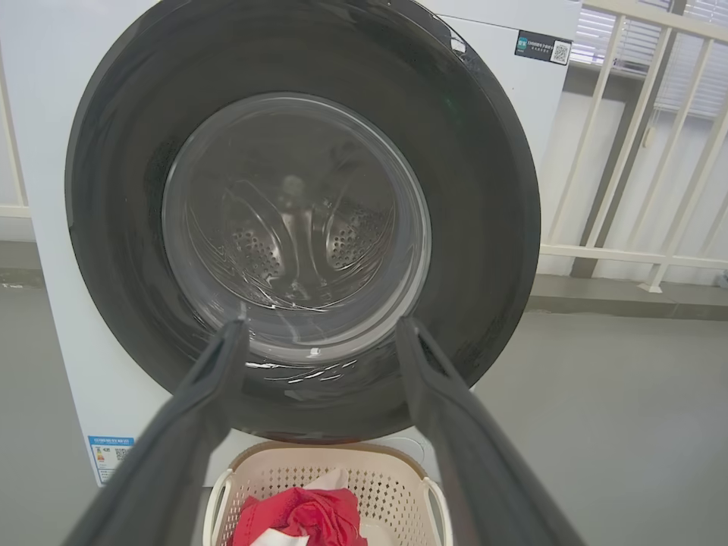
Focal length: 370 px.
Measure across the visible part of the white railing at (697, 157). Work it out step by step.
Physical size ≈ 92.7 cm
Opposite edges: (677, 265), (723, 28)
Size in pixels = √((723 - 677)² + (265 - 28)²) = 241 px
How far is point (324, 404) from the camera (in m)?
0.439
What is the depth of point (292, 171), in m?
0.438
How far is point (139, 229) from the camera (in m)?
0.413
